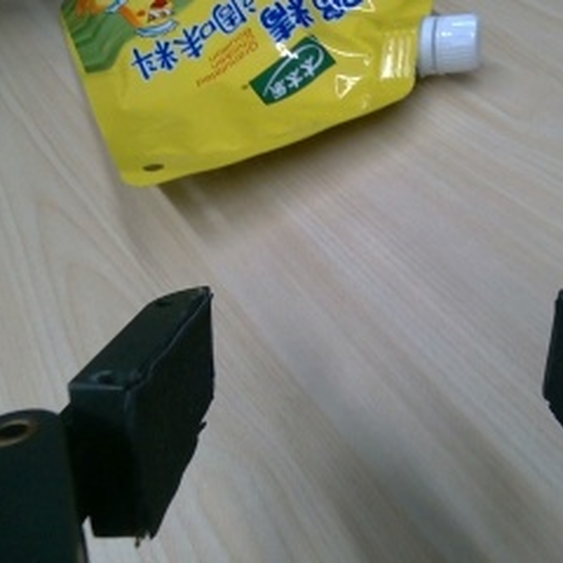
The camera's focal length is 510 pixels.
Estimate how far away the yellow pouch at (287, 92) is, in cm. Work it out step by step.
Real span ≈ 13.5 cm
Edge pixels: (87, 92), (407, 92)
Span in pixels = 407 - 87 = 320 px
Depth = focal length × real span / span in pixels = 510 × 13.5 / 320 = 21.5 cm
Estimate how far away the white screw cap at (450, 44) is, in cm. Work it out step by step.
Real span ≈ 2.2 cm
Edge pixels: (421, 44), (479, 44)
Span in pixels = 479 - 421 = 58 px
Depth = focal length × real span / span in pixels = 510 × 2.2 / 58 = 19.3 cm
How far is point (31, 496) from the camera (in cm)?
5.3
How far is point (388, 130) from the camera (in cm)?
19.6
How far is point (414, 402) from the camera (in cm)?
13.8
